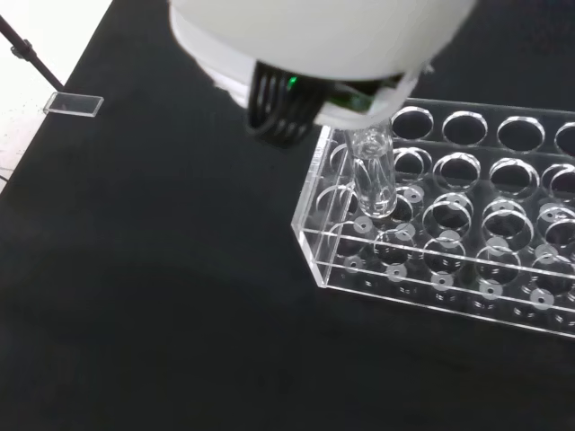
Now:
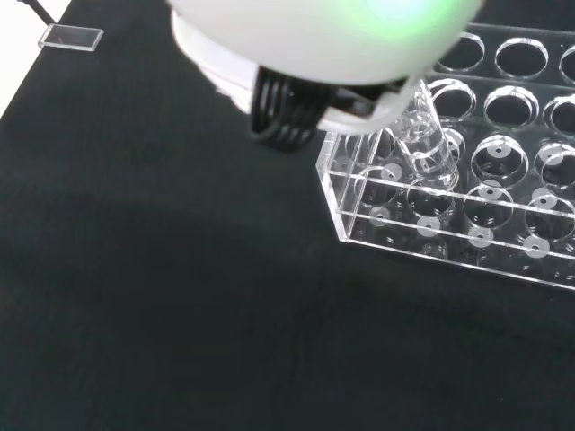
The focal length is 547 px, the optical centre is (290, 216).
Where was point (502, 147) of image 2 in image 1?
[454, 203]
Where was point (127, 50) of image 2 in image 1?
[125, 116]
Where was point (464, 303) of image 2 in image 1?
[429, 342]
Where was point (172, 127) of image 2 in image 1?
[166, 186]
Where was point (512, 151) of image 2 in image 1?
[463, 206]
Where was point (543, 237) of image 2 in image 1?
[496, 281]
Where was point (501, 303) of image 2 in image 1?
[462, 341]
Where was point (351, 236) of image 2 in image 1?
[329, 282]
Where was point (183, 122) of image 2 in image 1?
[176, 181]
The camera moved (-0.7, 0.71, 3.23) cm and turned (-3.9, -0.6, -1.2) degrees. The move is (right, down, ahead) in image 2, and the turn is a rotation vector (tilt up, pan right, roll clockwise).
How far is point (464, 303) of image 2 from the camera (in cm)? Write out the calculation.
In image 1: (429, 342)
Lens distortion: small
Corrected for the turn = (429, 342) rotated by (3.9, 0.6, 1.2) degrees = (431, 307)
Disparity in x = 431 − 464 = -33 px
Pixels from centre = 431 − 290 = 141 px
Depth = (focal length × move right − pixels from centre × move ahead) / disparity = (547 × (-0.7) − 141 × 3.23) / (-33) = (-382.9 − 455.43) / (-33) = -838.33 / (-33) = 25.4 cm
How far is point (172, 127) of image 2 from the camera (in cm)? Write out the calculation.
In image 1: (166, 186)
Lens distortion: small
Corrected for the turn = (166, 186) rotated by (3.9, 0.6, 1.2) degrees = (172, 146)
Disparity in y = 146 − 127 = 19 px
Pixels from centre = 146 − 216 = -70 px
Depth = (focal length × move down − pixels from centre × move ahead) / disparity = (547 × 0.71 − (-70) × 3.23) / 19 = (388.37 − (-226.1)) / 19 = 614.47 / 19 = 32.3 cm
